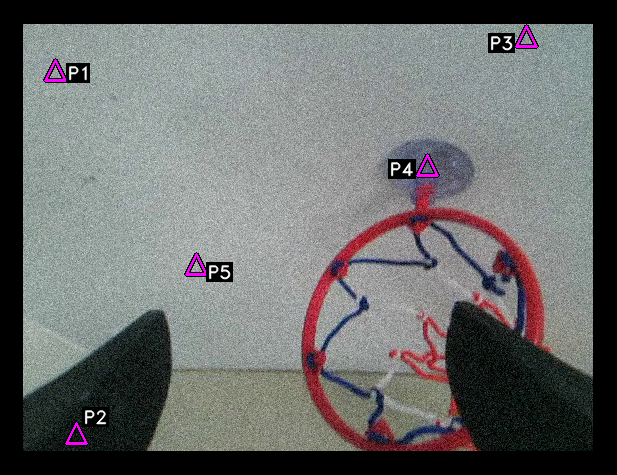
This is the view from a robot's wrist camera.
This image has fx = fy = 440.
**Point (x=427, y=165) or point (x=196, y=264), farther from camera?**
point (x=196, y=264)

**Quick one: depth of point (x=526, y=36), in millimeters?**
153

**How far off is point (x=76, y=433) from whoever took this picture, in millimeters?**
75

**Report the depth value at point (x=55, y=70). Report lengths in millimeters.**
224

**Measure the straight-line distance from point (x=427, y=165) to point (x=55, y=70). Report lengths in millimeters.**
192

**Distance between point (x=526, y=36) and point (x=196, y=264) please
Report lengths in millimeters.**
280

